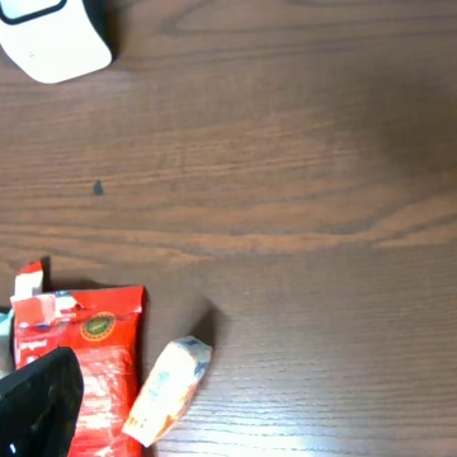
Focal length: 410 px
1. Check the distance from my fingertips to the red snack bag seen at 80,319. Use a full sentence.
The red snack bag seen at 80,319 sits 31.3 centimetres from the gripper's fingertips.
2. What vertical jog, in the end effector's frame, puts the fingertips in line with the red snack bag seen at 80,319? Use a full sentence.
The up/down move of the end effector in its own frame that lines it up with the red snack bag seen at 80,319 is 14.8 centimetres down.
